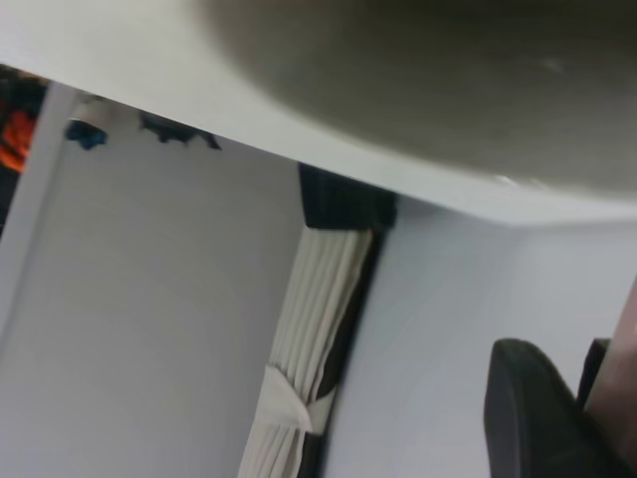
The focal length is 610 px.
Operator: Which one is farther, camera-wise: point 399,244 or point 42,454? Reply in plain English.
Robot: I'd go with point 42,454.
Operator: What is the distance between the camera and point 329,231? Reply in plain English.
Robot: That's 1.309m.
Operator: how far away is point 321,342 from the camera in this shot
Reply in plain English.
Robot: That's 1.233m.
Operator: Can you estimate how far point 399,244 is from point 321,342? Reply in plain English.
Robot: That's roughly 0.265m.
Operator: Looking at this photo, is point 396,406 or point 329,201 farther from where the picture was taken? Reply in plain English.
Robot: That's point 329,201.
Operator: Estimate depth: point 488,224. Reply in plain English.
Robot: 0.805m from the camera.
Operator: Say how far point 329,201 is from point 396,406. Reply in plain English.
Robot: roughly 0.435m
